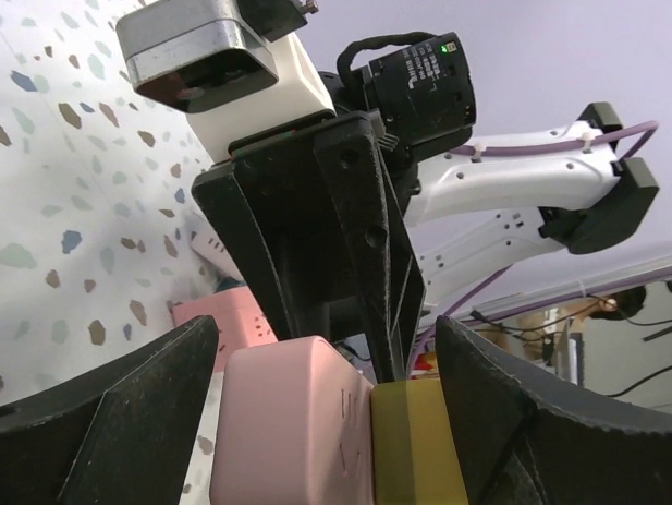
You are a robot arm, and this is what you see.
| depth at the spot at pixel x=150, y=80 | 5.4 inches. |
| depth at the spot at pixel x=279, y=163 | 6.8 inches. |
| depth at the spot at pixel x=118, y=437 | 3.3 inches. |
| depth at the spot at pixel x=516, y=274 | 31.9 inches. |
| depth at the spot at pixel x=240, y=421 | 3.9 inches. |
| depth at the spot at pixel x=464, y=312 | 33.3 inches. |
